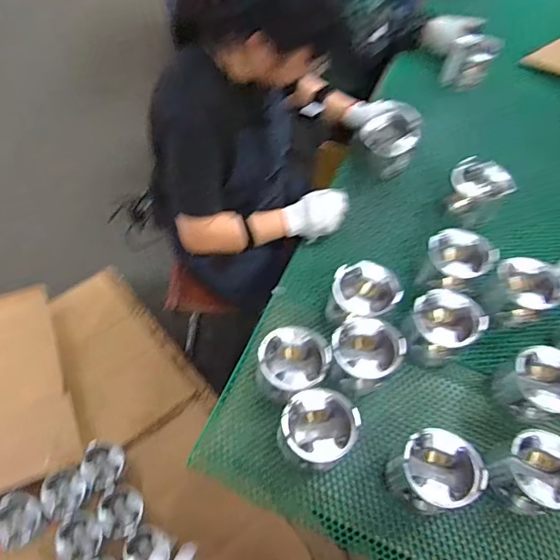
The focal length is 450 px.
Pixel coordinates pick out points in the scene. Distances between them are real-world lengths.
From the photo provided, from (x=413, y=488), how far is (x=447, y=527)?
0.130 meters

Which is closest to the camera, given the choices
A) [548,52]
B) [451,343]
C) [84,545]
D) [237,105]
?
[451,343]

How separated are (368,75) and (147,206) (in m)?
0.703

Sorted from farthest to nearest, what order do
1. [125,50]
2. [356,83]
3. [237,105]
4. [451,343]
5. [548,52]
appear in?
[125,50] → [548,52] → [356,83] → [237,105] → [451,343]

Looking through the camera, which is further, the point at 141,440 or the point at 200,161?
the point at 141,440

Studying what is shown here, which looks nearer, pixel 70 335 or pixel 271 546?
pixel 271 546

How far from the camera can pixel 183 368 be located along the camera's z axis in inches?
56.56

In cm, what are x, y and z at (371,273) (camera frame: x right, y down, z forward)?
(16.8, -0.9, 86.3)

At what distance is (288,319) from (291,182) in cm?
61.5

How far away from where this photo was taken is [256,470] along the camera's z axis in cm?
71.3

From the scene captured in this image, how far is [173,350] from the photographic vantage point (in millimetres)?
1444

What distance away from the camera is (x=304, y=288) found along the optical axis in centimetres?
92.9

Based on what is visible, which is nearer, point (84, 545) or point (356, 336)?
point (356, 336)

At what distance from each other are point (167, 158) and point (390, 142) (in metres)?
0.516

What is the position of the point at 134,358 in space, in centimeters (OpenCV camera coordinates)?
(-47.3, 25.7, 140.3)

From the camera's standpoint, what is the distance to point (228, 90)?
90.1 cm

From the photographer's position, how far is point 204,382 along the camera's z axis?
56.16 inches

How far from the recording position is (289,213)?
0.968 m

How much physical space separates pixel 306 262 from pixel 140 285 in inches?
39.88

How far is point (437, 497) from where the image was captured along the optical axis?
0.639 m

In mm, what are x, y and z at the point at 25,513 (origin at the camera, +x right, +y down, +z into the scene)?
(-649, 593, 1035)

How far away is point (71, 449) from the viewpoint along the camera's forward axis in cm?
113.7

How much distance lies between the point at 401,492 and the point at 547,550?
26.0 cm
